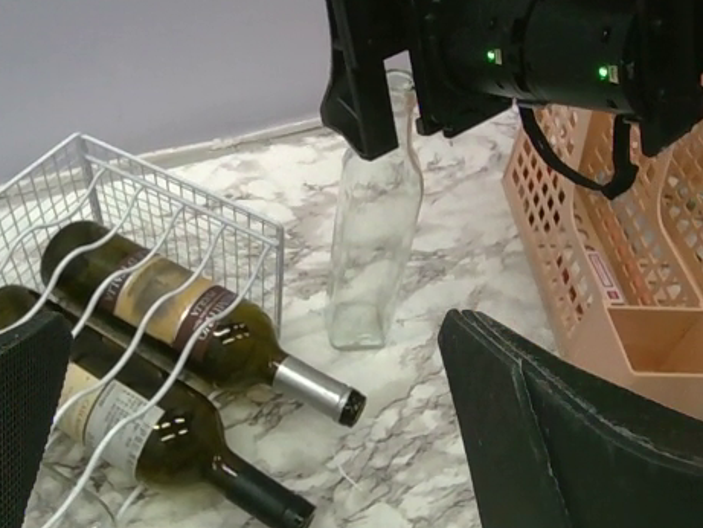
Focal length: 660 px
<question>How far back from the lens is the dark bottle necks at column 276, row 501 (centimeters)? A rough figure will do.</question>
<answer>Roughly 44 centimeters.</answer>
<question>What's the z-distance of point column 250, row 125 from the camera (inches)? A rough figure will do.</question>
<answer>Close to 31 inches.</answer>
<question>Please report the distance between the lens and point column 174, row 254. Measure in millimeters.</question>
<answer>The depth is 641 millimeters.</answer>
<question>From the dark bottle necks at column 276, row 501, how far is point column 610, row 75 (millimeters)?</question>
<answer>Estimated: 327 millimeters.</answer>
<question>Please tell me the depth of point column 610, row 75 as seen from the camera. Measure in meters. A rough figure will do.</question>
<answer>I'd say 0.25 meters.</answer>
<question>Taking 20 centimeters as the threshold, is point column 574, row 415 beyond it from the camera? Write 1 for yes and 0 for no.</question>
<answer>0</answer>
